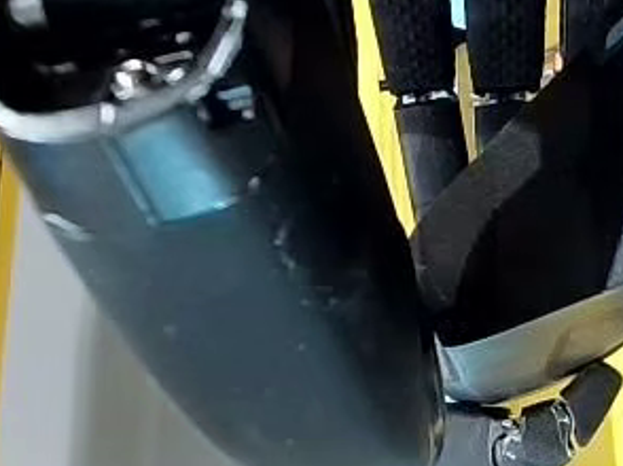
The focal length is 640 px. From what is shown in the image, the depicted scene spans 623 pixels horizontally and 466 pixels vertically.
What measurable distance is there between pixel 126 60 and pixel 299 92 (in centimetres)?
1.5

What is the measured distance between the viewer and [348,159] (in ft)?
0.22

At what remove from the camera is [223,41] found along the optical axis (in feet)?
0.18

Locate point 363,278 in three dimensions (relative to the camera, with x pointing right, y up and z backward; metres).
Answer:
(0.006, -0.005, -0.069)

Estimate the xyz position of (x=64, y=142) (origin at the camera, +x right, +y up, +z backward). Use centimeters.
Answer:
(-1.9, 0.7, -5.6)

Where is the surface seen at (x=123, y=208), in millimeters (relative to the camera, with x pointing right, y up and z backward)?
(-16, 2, -59)

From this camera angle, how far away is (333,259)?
6.5cm

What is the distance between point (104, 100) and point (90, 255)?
0.01 metres

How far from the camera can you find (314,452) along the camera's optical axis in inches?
3.29

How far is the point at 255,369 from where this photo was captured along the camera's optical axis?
0.238 feet

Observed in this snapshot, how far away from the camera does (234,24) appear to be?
5.5 cm

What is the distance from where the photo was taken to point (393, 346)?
76mm

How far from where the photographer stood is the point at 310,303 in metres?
0.07

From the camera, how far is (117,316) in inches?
2.79
